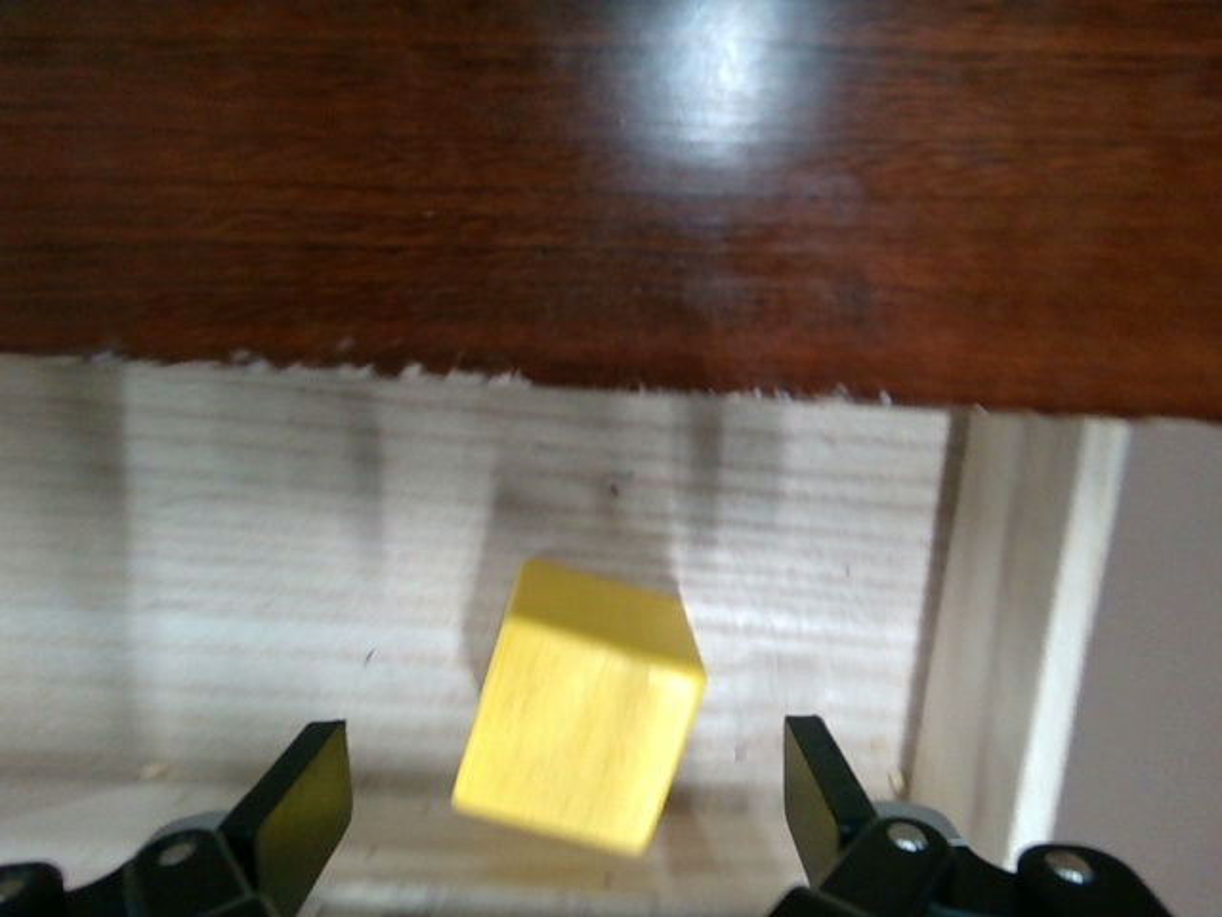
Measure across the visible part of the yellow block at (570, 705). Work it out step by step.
Real size ≈ 4.9 cm
Edge pixels: (485, 681), (687, 738)
Size in pixels = √((687 − 485)² + (738 − 681)²) = 210 px
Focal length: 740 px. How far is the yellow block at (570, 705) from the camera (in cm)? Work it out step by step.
Depth = focal length × real size ÷ size in pixels = 740 × 4.9 ÷ 210 = 17.3 cm
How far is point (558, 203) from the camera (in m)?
0.121
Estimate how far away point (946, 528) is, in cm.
21.6
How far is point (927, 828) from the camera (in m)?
0.104
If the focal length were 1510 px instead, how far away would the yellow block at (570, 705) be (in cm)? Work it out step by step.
Depth = focal length × real size ÷ size in pixels = 1510 × 4.9 ÷ 210 = 35.2 cm
